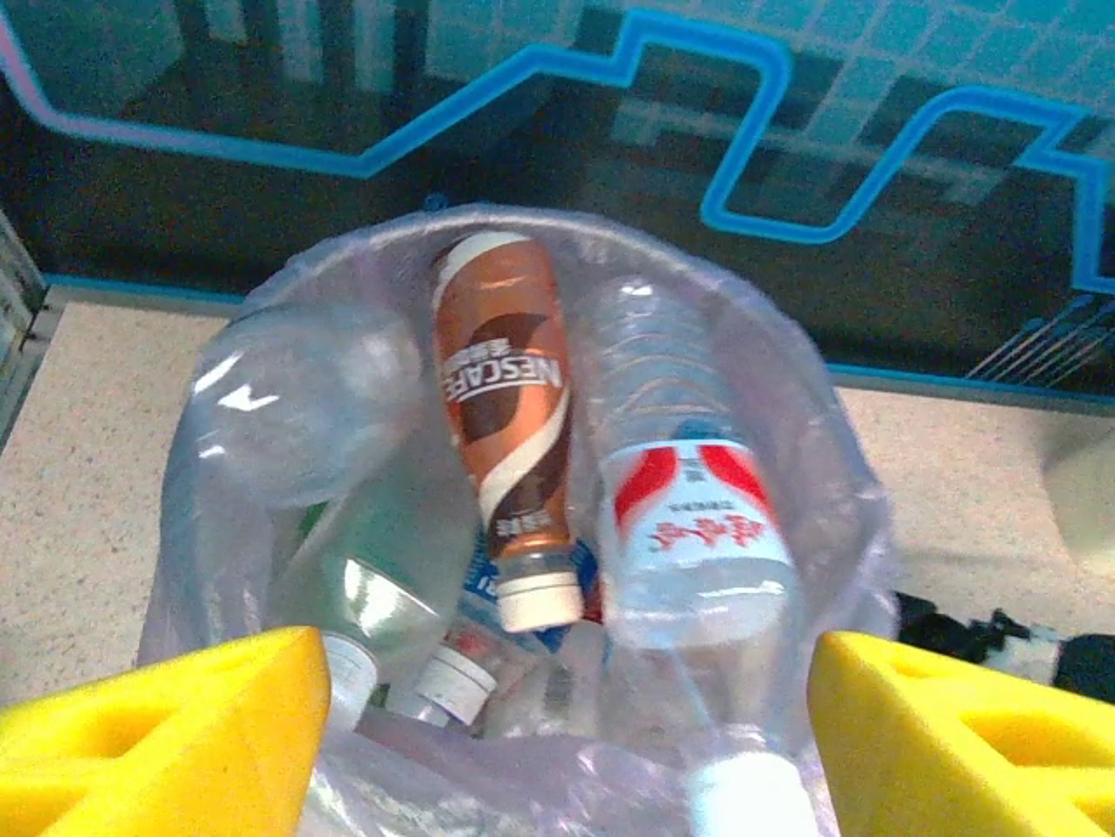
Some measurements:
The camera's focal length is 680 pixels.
From the image, the width of the bottle at (497, 309) is estimated at 4.8cm.
Seen from the camera, the bottle at (497, 309) lies at a depth of 27.6cm.
Tip to tip, the bottle at (497, 309) measures about 16.8cm.
